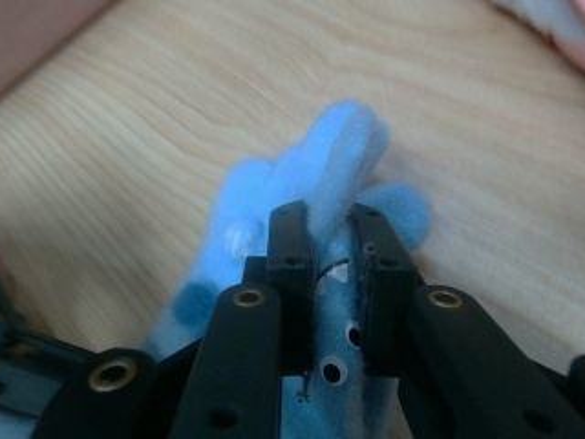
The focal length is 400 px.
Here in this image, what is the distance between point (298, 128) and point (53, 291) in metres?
0.12

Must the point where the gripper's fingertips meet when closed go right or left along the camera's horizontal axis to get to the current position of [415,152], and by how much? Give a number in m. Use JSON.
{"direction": "right", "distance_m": 0.037}

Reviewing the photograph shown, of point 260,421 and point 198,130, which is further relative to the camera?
point 198,130

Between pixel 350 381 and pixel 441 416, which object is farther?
pixel 350 381

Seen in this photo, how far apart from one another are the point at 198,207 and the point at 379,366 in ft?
0.34

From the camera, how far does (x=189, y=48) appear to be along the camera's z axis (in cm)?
20.9

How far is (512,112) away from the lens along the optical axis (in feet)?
0.45

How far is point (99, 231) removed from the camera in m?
0.16

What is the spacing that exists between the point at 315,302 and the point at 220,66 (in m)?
0.15

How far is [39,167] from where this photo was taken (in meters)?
0.20

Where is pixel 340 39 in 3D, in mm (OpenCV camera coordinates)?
(22, -81, 179)

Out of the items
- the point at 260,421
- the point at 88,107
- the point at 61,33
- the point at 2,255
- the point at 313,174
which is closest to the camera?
the point at 260,421

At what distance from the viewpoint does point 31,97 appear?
0.23 m

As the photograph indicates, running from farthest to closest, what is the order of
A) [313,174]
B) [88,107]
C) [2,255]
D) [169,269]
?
[88,107]
[2,255]
[169,269]
[313,174]

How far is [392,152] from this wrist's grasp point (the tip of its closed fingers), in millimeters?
51

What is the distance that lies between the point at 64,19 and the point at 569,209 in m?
0.28

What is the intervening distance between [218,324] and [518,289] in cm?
8.8

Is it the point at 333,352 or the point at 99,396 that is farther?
the point at 333,352

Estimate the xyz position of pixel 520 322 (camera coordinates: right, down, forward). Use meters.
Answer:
(0.060, 0.027, 0.106)

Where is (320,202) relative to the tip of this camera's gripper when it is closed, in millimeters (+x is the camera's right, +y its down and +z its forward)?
(0, -10, -19)

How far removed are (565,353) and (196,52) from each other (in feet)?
0.65

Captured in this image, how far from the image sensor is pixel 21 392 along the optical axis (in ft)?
0.27

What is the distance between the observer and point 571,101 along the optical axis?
0.435 ft

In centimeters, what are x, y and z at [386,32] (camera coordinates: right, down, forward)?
(4.1, -8.2, 17.3)

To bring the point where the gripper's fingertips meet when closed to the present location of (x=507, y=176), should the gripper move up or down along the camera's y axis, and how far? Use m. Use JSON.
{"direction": "up", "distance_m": 0.020}

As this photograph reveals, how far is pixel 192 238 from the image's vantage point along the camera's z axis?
0.488 ft

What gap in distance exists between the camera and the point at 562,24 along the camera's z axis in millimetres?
128
